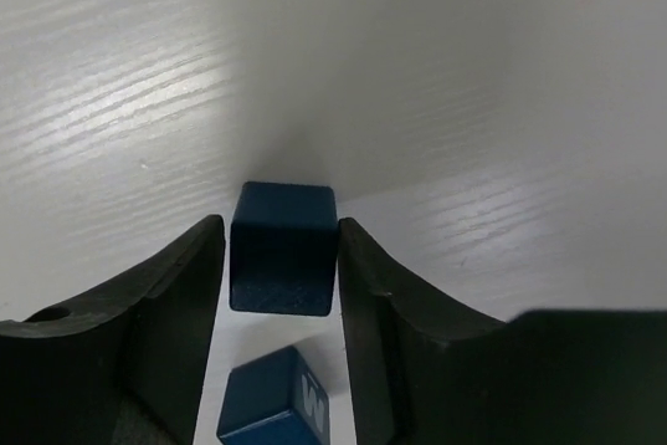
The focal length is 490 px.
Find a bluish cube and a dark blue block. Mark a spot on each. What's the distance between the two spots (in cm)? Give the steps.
Bluish cube: pixel (275, 424), depth ≈ 15.7 cm
Dark blue block: pixel (282, 249), depth ≈ 13.5 cm
Gap across the image ≈ 6.1 cm
Depth gap = 15.7 - 13.5 = 2.2 cm
Straight-line distance = √(gap across the image² + depth gap²) = √(6.1² + 2.2²) = 6.5 cm
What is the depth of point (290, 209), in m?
0.142
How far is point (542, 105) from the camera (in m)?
0.147
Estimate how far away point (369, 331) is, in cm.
8.0
